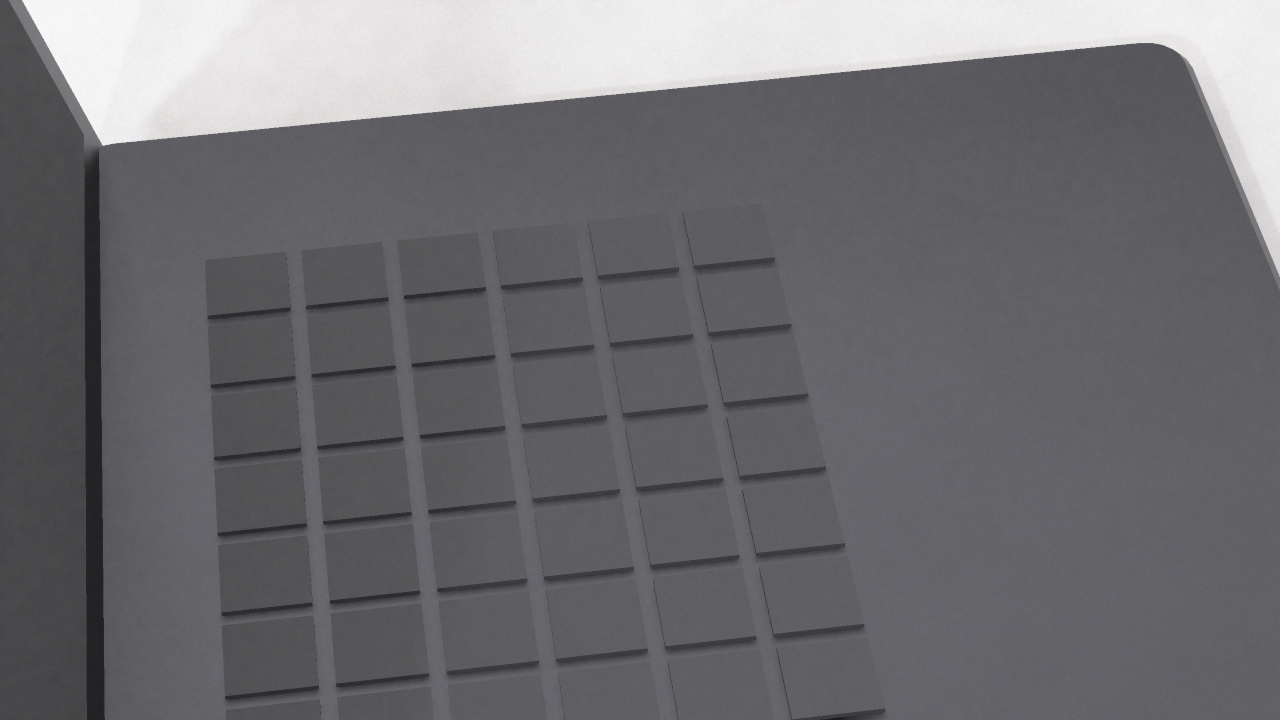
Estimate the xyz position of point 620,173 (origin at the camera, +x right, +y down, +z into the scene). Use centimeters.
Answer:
(-0.4, -3.8, 61.5)

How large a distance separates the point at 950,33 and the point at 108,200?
0.614 feet

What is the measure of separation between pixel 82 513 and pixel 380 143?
0.121 m

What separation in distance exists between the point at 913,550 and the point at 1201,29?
0.179m

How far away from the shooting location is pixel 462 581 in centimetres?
53.7

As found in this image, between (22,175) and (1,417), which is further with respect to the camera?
(22,175)

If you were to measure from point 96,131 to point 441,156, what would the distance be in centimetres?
8.0

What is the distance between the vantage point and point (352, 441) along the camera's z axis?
1.842 ft

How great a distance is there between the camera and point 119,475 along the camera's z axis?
558 millimetres

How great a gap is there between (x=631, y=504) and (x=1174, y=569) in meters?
0.098

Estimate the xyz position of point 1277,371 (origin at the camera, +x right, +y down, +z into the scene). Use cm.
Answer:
(12.0, 0.2, 57.2)

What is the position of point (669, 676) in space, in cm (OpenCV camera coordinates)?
(0.5, 5.4, 52.2)

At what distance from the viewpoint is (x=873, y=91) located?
0.632m

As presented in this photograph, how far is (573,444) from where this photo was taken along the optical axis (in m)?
0.560

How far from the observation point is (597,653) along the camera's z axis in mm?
524

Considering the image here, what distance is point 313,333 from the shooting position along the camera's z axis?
58.2 cm

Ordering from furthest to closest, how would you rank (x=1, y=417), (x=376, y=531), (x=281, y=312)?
(x=281, y=312) > (x=376, y=531) > (x=1, y=417)

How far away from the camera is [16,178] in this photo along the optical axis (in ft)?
1.829

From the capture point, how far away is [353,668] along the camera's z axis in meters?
0.523

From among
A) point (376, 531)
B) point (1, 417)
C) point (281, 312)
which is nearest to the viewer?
point (1, 417)

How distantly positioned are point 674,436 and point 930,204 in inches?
3.26

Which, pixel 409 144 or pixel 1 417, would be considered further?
pixel 409 144
